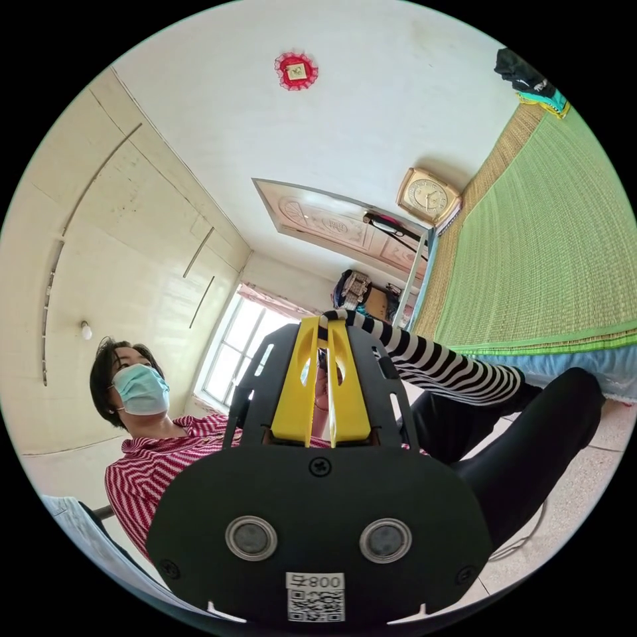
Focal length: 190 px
From where this photo was taken, how far away is the surface at <436, 272>?
A. 1.4 metres B. 0.8 metres
Answer: B
What's the as-the-crow-flies distance from the surface at <213, 244> to the surface at <436, 272>?
A. 6.1 metres B. 2.6 metres C. 4.0 metres
Answer: B
From the camera's point of view, is the surface at <427, 225> or the surface at <198, 223> farther away?
A. the surface at <198, 223> B. the surface at <427, 225>
Answer: A
